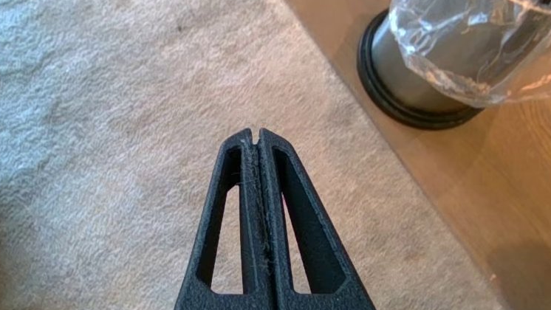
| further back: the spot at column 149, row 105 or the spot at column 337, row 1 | the spot at column 337, row 1 |
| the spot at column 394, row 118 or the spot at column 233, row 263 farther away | the spot at column 394, row 118 |
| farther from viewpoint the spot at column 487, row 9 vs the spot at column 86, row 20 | the spot at column 86, row 20 |
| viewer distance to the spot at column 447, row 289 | 73 centimetres |
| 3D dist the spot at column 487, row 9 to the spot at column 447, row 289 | 40 centimetres |
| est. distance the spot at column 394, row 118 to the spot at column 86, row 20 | 53 centimetres |
